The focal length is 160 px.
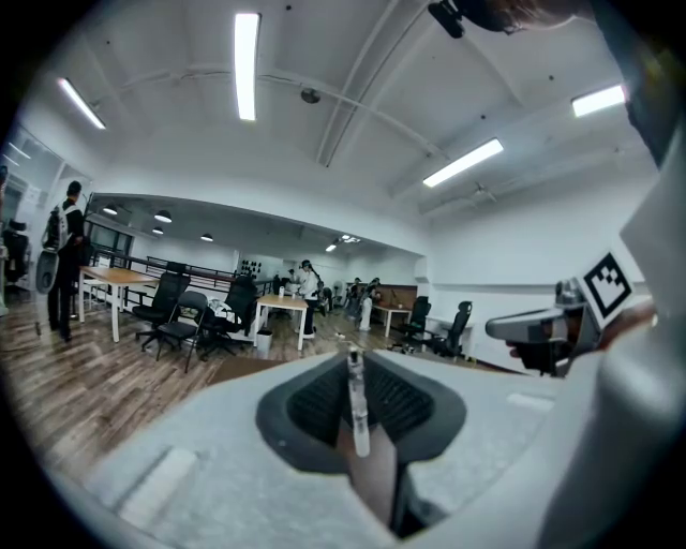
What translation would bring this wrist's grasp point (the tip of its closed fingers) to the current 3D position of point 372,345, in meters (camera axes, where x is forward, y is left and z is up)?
(2.995, -0.428, -1.451)

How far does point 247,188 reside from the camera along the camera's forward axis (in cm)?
225.3

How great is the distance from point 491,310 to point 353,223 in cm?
301.2

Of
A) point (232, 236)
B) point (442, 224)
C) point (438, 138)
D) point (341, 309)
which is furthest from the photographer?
point (341, 309)

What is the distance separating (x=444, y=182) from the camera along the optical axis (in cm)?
265.3

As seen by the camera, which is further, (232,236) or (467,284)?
(232,236)

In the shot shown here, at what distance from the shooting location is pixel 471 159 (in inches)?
56.41

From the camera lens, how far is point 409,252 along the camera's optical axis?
140.39 inches

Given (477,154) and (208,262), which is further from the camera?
(208,262)

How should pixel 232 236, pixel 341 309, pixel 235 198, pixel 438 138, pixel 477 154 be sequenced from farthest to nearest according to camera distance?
1. pixel 341 309
2. pixel 232 236
3. pixel 235 198
4. pixel 438 138
5. pixel 477 154

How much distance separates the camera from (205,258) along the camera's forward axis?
3754 millimetres

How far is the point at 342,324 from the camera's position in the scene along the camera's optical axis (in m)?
4.623

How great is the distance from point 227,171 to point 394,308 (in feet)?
15.759

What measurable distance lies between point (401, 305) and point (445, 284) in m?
1.569

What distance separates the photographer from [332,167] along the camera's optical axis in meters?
2.828

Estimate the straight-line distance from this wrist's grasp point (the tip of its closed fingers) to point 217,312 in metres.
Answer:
2.402

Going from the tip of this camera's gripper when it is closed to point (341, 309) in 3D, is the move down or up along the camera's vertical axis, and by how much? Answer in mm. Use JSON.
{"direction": "down", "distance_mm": 1269}

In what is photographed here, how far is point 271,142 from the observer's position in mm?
2351

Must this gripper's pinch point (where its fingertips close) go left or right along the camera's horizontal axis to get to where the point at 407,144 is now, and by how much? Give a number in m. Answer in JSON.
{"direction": "right", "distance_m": 0.883}

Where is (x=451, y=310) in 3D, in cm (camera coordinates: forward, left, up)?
(308.1, -214.7, -82.1)

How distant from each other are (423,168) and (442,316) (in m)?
3.027

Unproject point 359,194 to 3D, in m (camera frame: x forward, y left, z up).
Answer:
(3.043, -0.171, 1.548)

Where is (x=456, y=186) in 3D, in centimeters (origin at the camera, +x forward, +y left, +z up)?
(269.4, -211.0, 173.2)

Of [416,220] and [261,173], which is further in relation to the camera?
[416,220]

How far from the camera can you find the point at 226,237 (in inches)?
157.55

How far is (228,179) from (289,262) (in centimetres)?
312.2

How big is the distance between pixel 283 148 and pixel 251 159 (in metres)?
0.628
